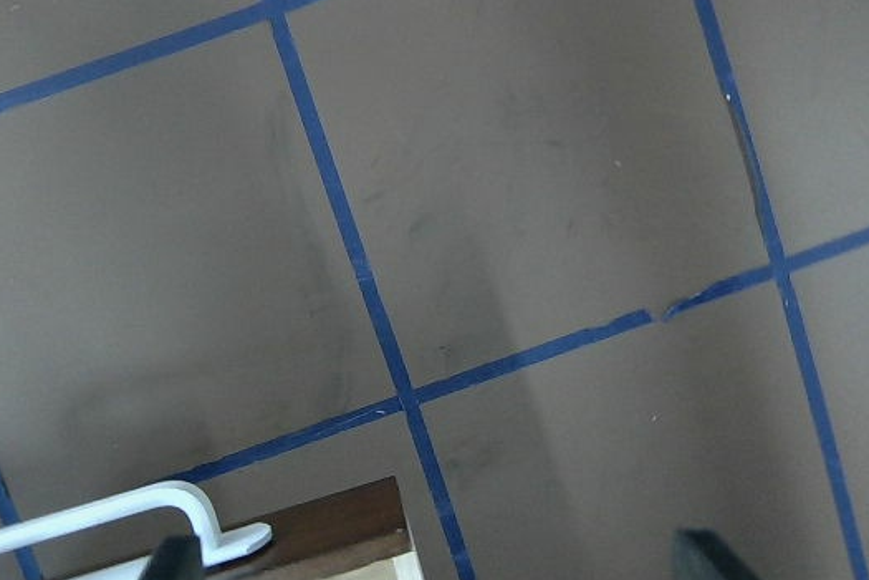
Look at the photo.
How far apart sideways are the gripper tips and the white handle seen at column 181, row 496, and in what direction (millimetres)? Answer in a sentence.
In the left-right direction, the white handle seen at column 181, row 496 is displaced from the claw by 89 mm to the left.
Along the gripper's forward direction, how far do the fingertips have left to the white handle seen at column 181, row 496 (millimetres)? Answer in a sentence.
Only counting the approach direction, the white handle seen at column 181, row 496 is forward of the fingertip plane by 141 mm.
